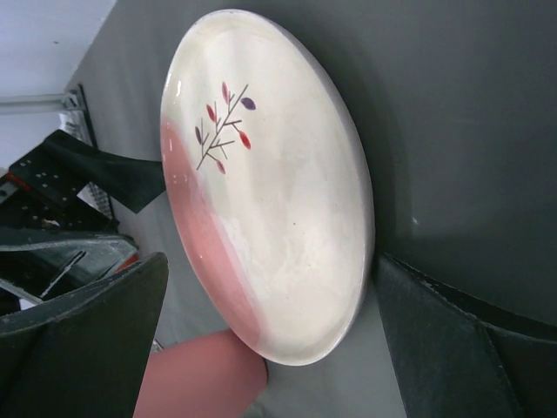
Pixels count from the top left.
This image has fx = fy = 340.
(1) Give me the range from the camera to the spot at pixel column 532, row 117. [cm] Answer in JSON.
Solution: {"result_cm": 9.4}
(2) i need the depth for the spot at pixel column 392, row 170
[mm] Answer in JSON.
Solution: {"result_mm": 133}
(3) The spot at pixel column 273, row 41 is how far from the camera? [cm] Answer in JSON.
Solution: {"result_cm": 15.6}
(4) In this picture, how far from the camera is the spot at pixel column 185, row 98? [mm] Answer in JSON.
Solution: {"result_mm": 243}
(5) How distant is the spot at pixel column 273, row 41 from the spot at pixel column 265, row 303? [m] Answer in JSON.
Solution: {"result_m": 0.157}
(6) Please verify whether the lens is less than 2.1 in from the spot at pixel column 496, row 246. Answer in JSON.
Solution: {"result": false}
